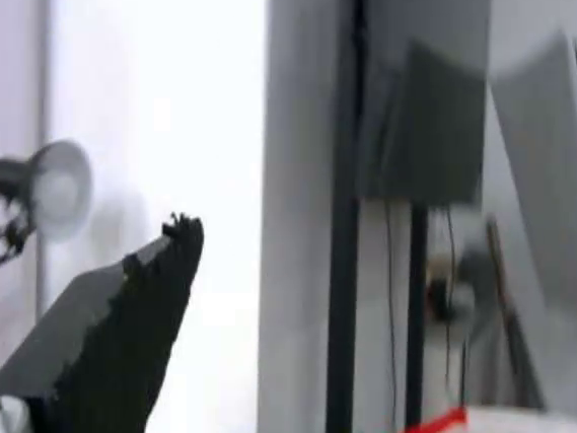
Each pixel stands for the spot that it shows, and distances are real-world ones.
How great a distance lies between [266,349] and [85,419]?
0.791 m

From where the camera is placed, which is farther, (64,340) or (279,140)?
(279,140)

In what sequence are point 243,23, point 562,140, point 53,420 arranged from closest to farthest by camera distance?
point 53,420
point 243,23
point 562,140

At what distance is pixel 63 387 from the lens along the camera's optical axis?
8.1cm

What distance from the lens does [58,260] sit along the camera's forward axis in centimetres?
106.4

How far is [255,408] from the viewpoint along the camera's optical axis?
2.796ft

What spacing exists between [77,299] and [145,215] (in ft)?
2.886

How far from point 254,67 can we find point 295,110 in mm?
111

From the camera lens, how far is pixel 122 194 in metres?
0.974

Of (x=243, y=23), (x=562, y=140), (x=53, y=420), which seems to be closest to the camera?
(x=53, y=420)

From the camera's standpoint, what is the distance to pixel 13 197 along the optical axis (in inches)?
32.20

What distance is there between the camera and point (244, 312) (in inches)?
33.57

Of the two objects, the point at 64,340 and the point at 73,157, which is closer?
the point at 64,340

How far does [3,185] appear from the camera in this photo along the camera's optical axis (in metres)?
0.829

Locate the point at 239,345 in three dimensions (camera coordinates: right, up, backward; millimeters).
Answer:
(-79, -164, -860)

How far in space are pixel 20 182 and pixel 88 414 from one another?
2.652ft

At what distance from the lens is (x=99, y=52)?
98.4cm

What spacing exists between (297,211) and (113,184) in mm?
346

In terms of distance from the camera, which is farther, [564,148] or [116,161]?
[564,148]

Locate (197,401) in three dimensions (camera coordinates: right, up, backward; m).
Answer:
(-0.157, -0.246, -0.910)

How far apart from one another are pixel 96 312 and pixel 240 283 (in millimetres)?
766

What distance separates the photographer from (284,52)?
0.877 metres

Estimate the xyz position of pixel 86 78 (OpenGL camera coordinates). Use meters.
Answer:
(-0.370, 0.193, -1.001)
